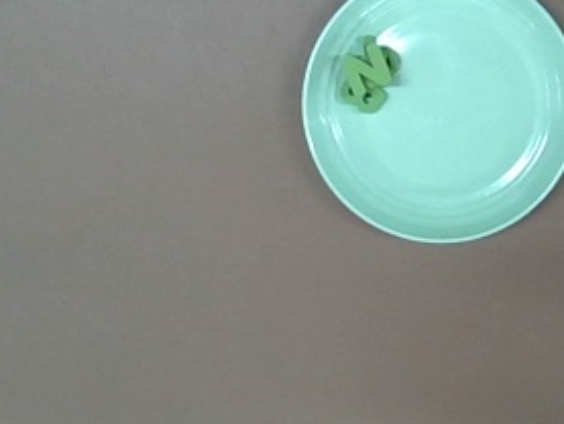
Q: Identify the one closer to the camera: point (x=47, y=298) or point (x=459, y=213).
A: Between point (x=47, y=298) and point (x=459, y=213), the one that comes first in depth is point (x=459, y=213).
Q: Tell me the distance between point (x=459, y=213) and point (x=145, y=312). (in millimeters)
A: The vector from point (x=459, y=213) to point (x=145, y=312) has a length of 265 millimetres.
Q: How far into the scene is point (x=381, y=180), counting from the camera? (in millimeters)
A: The scene depth at point (x=381, y=180) is 592 millimetres.
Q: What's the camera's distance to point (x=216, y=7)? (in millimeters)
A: Point (x=216, y=7) appears at a camera distance of 600 millimetres.
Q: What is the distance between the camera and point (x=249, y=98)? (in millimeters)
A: The camera is separated from point (x=249, y=98) by 608 millimetres.
